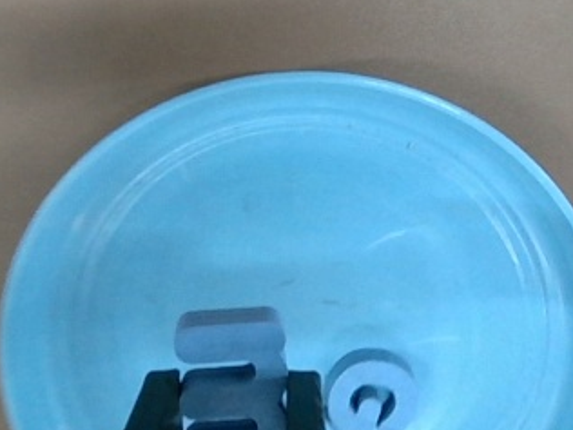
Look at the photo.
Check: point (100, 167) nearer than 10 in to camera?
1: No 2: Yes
2: Yes

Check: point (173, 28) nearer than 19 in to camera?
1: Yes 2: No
1: Yes

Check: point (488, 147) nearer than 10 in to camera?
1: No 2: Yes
2: Yes

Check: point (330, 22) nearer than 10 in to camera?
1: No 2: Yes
2: Yes

